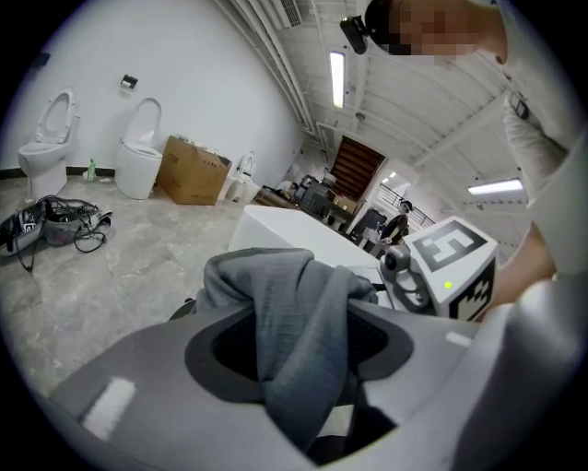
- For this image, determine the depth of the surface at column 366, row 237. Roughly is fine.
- 273 centimetres
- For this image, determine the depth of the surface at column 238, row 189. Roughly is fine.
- 226 centimetres
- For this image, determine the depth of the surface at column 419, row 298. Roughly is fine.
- 8 centimetres
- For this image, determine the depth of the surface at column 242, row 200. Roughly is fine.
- 261 centimetres
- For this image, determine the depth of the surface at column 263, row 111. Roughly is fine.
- 216 centimetres
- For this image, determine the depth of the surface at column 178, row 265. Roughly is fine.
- 69 centimetres
